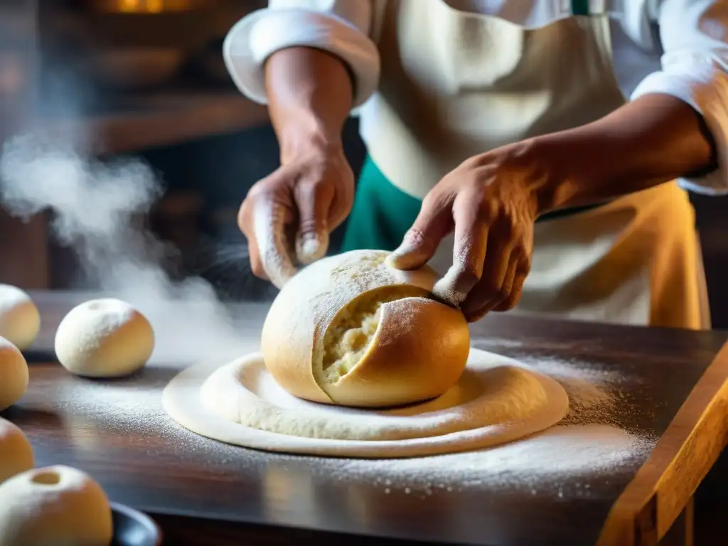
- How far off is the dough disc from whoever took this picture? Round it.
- 1.3 m from the camera.
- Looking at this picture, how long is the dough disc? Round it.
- Roughly 0.4 m at its longest.
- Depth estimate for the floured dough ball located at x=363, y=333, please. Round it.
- 1.4 m, roughly.
